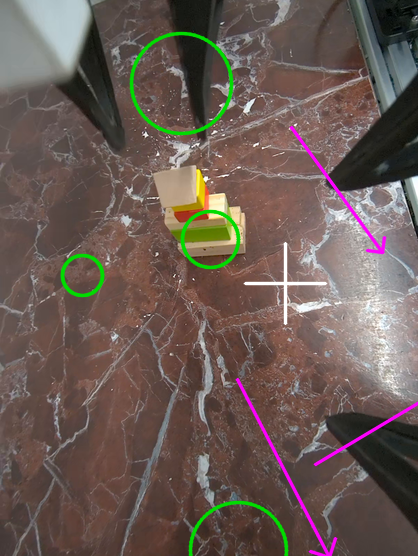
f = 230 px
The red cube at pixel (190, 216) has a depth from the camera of 24.0 cm.
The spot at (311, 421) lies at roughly 22.6 cm from the camera.
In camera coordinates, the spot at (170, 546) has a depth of 21.4 cm.
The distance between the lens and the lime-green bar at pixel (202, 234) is 27.0 cm.
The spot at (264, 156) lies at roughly 34.3 cm from the camera.
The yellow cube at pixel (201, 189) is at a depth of 22.4 cm.
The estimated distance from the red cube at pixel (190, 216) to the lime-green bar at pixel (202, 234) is 3.4 cm.
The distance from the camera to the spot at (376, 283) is 25.7 cm.
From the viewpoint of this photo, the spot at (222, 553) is 20.4 cm away.
